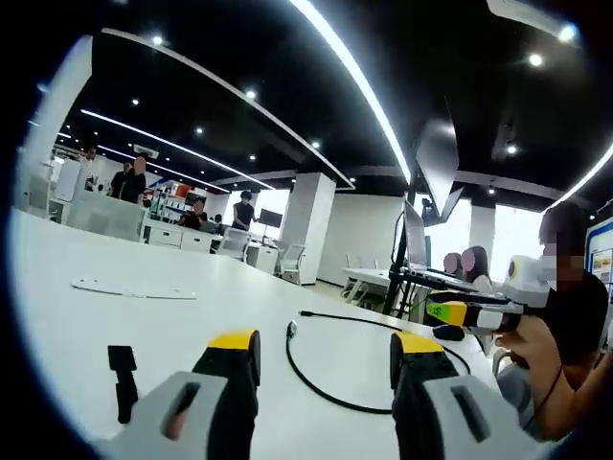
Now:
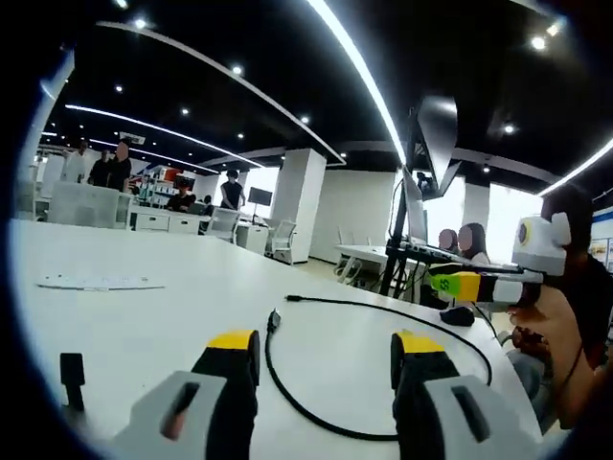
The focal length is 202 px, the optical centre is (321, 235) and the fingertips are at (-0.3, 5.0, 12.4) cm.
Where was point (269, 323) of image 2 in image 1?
[288, 331]
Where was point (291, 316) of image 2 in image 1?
[305, 329]
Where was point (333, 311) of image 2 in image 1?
[340, 326]
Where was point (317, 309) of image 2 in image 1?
[327, 323]
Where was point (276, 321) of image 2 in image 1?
[293, 329]
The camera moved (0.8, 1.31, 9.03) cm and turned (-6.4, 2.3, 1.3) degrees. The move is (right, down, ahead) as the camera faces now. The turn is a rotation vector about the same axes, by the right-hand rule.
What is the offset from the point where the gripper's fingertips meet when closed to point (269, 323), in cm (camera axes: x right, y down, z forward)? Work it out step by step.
In image 1: (288, 331)
Lens distortion: too large to triangulate
Depth by eye ≈ 25.8 cm
Right of the camera ≈ -7.3 cm
Down from the camera ≈ 12.3 cm
Offset = (right, down, depth) - fingertips = (-7.3, 12.3, 25.8) - (-0.3, 5.0, 12.4) = (-7.0, 7.3, 13.4) cm
Between the fingers? no
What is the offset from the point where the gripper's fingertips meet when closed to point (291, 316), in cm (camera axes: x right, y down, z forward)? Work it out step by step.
In image 1: (305, 329)
Lens distortion: too large to triangulate
Depth by eye ≈ 31.8 cm
Right of the camera ≈ -5.0 cm
Down from the camera ≈ 13.6 cm
Offset = (right, down, depth) - fingertips = (-5.0, 13.6, 31.8) - (-0.3, 5.0, 12.4) = (-4.7, 8.6, 19.4) cm
Between the fingers? no
